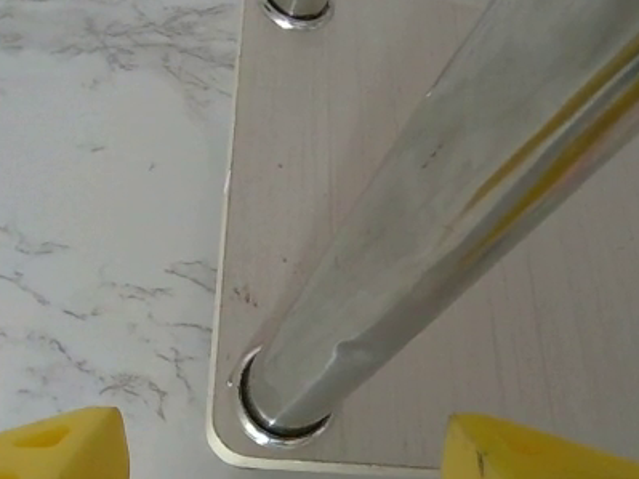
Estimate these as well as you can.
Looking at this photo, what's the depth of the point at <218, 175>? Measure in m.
~0.28m
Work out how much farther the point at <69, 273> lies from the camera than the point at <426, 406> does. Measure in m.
~0.05m
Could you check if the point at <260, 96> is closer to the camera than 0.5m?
Yes
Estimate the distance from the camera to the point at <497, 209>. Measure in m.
~0.07m
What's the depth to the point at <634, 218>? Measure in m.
~0.25m
